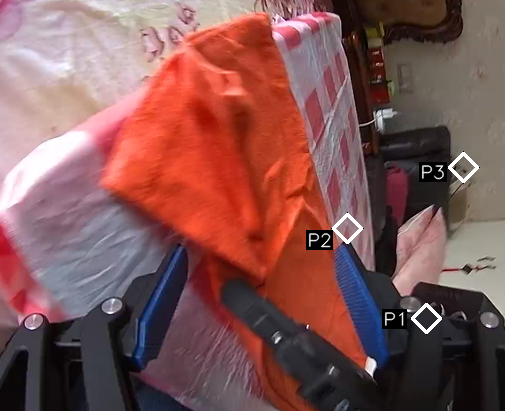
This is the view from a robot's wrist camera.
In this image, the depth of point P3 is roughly 148.5 centimeters.
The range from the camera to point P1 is 6.8 centimeters.
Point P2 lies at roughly 45.9 centimeters from the camera.
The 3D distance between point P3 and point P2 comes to 160.3 centimeters.
